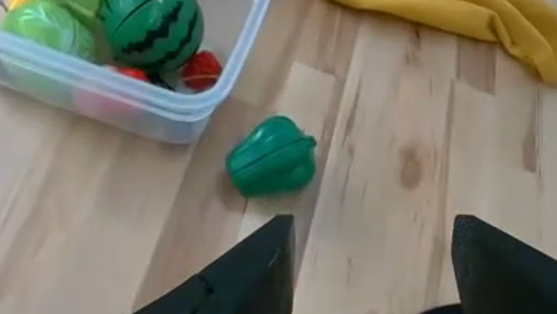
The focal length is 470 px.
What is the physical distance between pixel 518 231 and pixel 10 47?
1.135 feet

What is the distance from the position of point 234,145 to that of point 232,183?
0.03m

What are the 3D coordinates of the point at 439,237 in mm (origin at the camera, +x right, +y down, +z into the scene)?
(116, 58, 329)

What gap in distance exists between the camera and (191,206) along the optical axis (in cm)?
30.4

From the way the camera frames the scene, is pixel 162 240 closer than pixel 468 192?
Yes

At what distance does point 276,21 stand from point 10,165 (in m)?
0.21

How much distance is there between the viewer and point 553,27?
40.6cm

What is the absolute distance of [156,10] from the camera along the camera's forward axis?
28.7 cm

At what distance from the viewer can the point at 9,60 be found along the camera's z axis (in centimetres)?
25.8

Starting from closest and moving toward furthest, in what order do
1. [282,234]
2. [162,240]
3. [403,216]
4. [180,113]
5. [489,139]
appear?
1. [282,234]
2. [180,113]
3. [162,240]
4. [403,216]
5. [489,139]

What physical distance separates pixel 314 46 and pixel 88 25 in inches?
6.28

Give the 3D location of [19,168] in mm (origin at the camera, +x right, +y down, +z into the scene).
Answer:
(-148, 7, 294)

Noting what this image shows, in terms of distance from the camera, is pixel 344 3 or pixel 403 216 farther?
pixel 344 3

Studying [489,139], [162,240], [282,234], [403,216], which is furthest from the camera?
[489,139]

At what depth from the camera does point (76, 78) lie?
250mm

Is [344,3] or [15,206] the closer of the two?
[15,206]

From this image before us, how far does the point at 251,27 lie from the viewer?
0.871ft

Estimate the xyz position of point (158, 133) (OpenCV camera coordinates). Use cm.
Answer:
(-7.2, -1.4, 29.9)

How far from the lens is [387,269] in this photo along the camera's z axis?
312 millimetres

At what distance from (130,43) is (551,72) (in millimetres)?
356

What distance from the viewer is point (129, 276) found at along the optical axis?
0.28 metres

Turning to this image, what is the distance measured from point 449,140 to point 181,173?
20.6 cm

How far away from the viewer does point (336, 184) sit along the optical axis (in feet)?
1.08
